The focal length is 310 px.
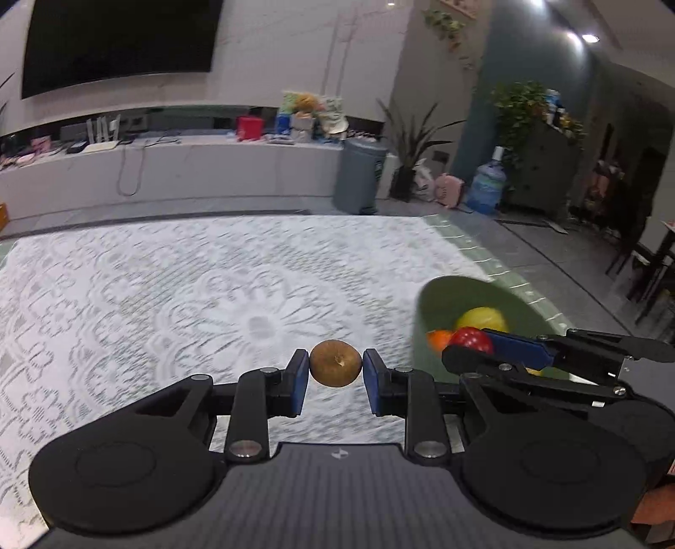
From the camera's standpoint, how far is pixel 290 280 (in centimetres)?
43.9

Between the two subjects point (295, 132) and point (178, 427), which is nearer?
point (178, 427)

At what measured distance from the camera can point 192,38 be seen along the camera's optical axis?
1.149 metres

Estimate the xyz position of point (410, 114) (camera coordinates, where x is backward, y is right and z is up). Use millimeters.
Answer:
(-1996, 512, 1206)

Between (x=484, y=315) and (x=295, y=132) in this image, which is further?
(x=295, y=132)

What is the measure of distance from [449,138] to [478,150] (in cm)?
36.9

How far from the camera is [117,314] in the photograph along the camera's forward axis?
311mm

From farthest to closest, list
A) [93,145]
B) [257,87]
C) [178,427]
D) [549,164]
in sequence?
[549,164], [257,87], [93,145], [178,427]

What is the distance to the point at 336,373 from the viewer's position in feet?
0.481

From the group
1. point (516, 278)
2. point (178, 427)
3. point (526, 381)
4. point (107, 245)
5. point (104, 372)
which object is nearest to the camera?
point (178, 427)

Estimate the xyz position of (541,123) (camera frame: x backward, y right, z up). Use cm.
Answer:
(-214.3, 182.7, 144.1)

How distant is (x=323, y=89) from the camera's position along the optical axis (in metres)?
1.714

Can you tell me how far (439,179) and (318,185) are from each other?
39.37 inches

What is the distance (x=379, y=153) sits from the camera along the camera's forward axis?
62.80 inches

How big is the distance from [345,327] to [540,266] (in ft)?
6.363

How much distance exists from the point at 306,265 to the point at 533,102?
280.0 cm

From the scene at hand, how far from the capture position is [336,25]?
145.6 cm

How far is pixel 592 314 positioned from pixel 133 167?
8.937ft

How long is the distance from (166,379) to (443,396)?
27.2cm

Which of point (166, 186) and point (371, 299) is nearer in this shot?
point (371, 299)

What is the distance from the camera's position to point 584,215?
3540mm

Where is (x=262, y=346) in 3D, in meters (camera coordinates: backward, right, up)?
(-0.330, -0.083, -0.070)

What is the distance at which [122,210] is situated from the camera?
1.330m
